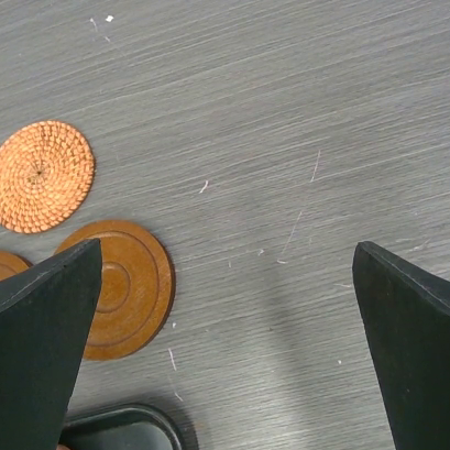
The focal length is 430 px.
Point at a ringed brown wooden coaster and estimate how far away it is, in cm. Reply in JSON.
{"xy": [135, 298], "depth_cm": 33.5}
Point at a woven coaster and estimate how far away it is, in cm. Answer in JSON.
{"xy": [41, 172], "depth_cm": 38.8}
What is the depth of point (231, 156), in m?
0.362
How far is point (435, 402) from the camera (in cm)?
9.0
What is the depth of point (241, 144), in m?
0.364
